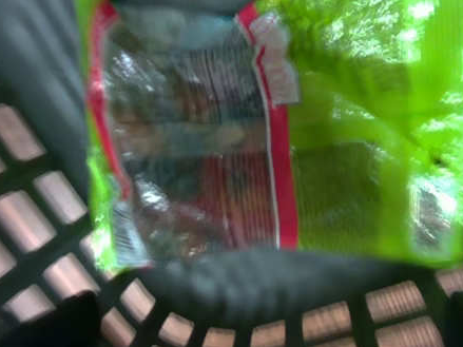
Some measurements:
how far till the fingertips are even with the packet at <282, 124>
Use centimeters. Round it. 7 centimeters
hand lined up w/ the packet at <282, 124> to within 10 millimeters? No
